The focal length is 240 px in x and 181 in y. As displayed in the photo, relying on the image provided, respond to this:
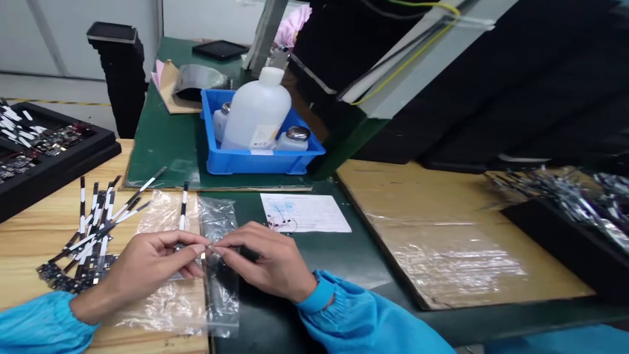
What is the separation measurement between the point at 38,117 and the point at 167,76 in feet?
1.291

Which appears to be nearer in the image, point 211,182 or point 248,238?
point 248,238

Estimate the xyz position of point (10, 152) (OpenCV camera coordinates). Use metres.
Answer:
(-0.437, -0.051, 0.218)

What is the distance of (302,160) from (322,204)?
11.9cm

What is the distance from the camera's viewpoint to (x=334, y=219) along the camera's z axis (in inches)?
18.75

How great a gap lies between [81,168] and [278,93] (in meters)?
0.375

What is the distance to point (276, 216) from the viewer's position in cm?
42.0

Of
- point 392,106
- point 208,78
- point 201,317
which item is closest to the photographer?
point 201,317

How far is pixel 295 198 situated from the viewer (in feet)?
1.548

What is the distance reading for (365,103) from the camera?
1.315 ft

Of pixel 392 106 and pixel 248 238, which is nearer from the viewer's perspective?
pixel 248 238

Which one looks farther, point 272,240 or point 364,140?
point 364,140

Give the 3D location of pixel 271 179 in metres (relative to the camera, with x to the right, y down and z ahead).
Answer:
(-0.077, 0.007, 0.460)

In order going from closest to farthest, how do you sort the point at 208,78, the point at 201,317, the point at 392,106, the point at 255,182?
the point at 201,317, the point at 392,106, the point at 255,182, the point at 208,78

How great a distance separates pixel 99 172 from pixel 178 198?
0.169 m

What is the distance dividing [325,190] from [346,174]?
7.6 cm

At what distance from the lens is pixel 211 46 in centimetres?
92.6

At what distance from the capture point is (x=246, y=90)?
1.156 feet

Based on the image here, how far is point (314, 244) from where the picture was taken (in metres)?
0.415

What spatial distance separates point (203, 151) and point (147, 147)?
0.115 m

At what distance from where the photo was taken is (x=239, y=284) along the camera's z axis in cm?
29.3

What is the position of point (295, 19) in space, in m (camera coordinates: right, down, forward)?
(-0.095, -1.059, 1.271)

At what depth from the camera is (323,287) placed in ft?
0.966
